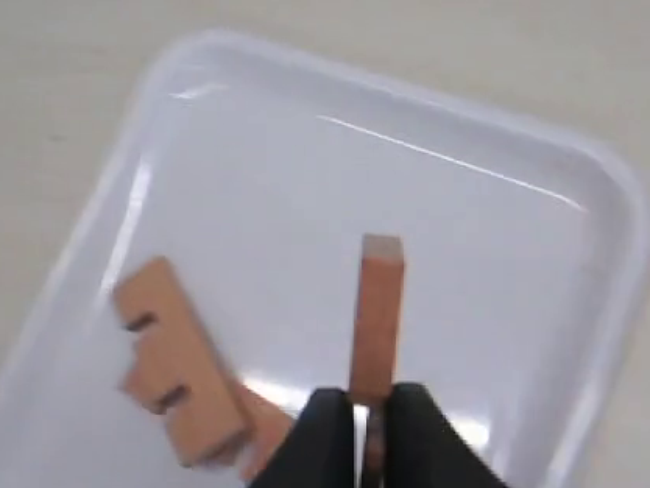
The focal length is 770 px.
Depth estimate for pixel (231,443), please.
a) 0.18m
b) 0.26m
b) 0.26m

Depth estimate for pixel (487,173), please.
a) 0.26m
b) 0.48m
a) 0.26m

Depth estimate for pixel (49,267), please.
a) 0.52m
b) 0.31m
b) 0.31m

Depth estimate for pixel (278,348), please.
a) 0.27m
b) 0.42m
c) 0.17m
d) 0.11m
a) 0.27m

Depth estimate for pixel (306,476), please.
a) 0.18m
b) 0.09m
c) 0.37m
b) 0.09m

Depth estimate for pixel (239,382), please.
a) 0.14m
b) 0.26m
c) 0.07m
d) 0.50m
b) 0.26m

